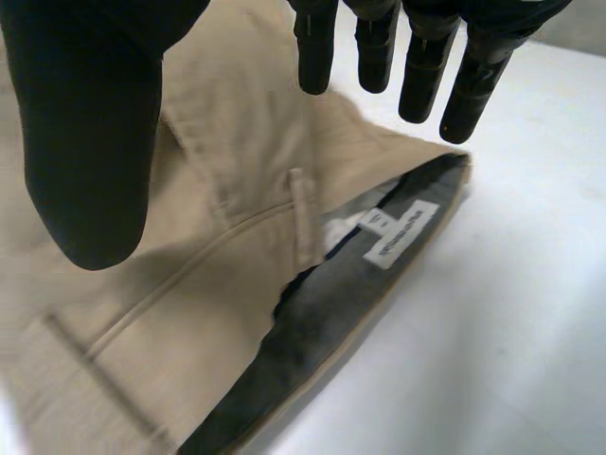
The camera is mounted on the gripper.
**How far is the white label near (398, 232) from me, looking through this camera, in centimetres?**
24.1 cm

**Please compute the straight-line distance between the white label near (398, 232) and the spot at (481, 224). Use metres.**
0.064 m

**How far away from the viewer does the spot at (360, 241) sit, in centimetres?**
23.7 cm

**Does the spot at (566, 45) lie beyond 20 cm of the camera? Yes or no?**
Yes

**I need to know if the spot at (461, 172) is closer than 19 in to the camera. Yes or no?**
Yes

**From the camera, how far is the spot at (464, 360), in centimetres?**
18.4 cm

